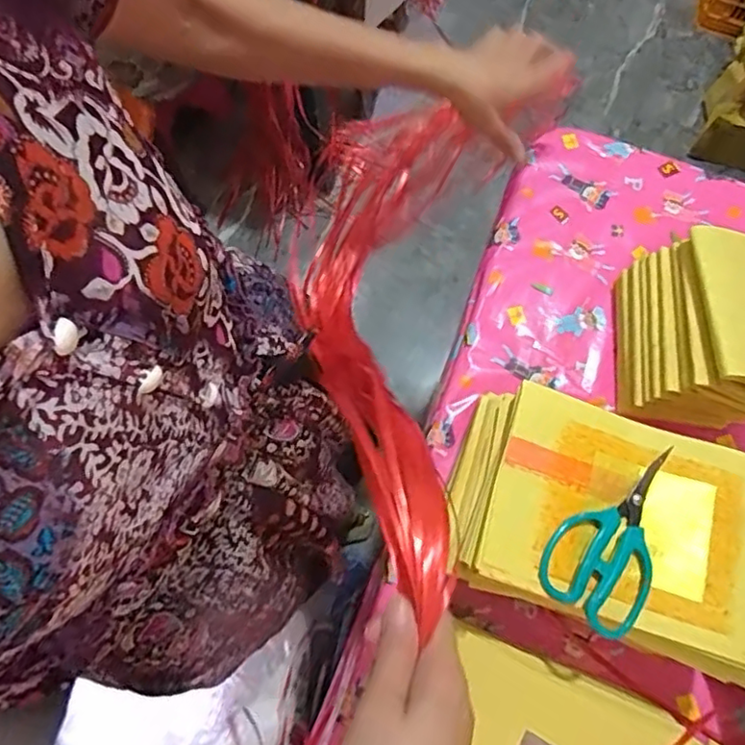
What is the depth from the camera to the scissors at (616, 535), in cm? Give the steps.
Edge pixels: (653, 460), (627, 635)
Physical span across the view ≈ 14.2 cm
Span in pixels = √((653 - 627)² + (635 - 460)²) = 177 px
Focal length ≈ 610 px
Depth = focal length × physical span / span in pixels = 610 × 14.2 / 177 = 48.9 cm
